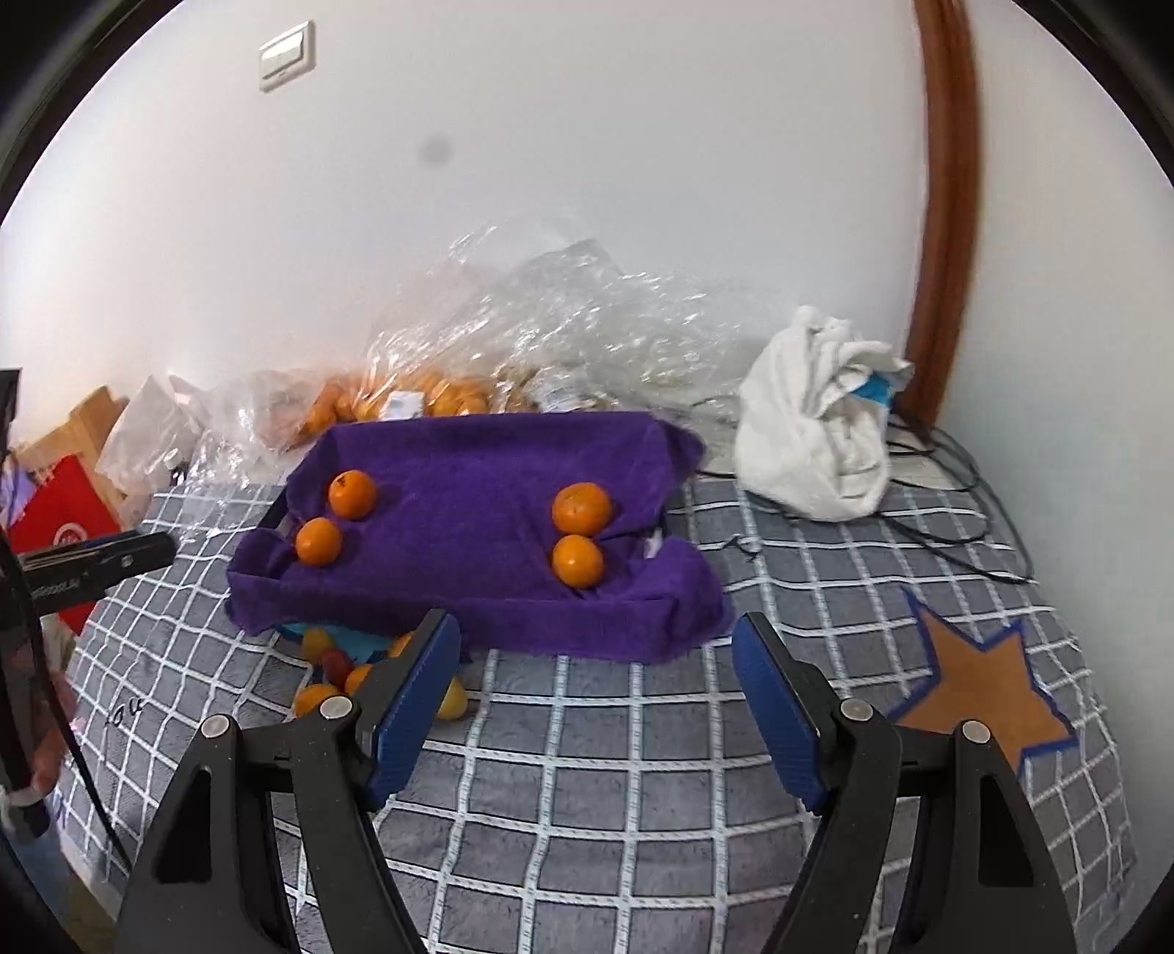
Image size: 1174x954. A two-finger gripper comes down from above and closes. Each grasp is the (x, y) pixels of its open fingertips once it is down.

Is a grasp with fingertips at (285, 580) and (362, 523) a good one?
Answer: Yes

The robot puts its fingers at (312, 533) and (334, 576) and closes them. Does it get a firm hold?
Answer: Yes

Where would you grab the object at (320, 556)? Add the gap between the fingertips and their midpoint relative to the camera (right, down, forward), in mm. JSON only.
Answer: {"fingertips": [[294, 572], [354, 531]], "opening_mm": 61, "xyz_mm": [-214, 41, 310]}

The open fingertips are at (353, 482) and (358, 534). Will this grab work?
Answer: Yes

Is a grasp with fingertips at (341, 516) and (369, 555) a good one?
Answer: No

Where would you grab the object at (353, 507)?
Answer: [[328, 504], [377, 518]]

